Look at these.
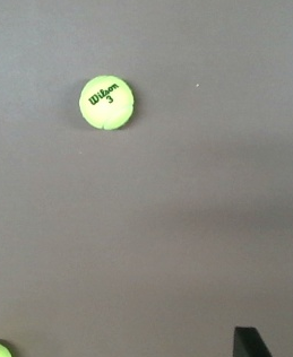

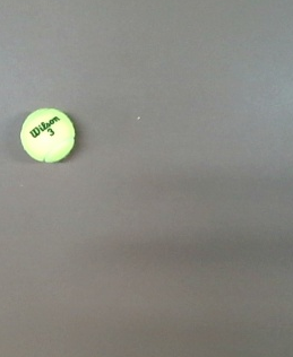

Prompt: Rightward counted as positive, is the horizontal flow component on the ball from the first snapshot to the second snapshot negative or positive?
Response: negative

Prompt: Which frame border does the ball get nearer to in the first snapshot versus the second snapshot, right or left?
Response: right

